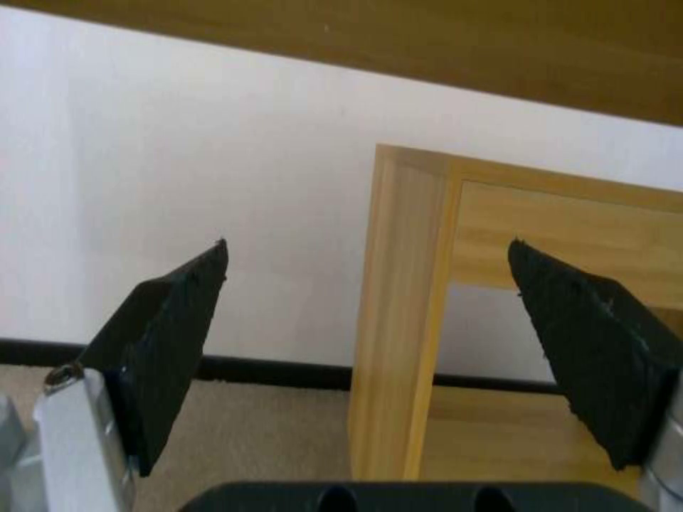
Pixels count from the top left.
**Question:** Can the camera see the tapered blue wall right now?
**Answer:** no

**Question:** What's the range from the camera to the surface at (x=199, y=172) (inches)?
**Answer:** around 30 inches

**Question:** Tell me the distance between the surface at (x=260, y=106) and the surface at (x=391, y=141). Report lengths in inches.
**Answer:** around 11 inches

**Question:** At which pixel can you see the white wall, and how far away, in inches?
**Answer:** (x=178, y=156), 29 inches

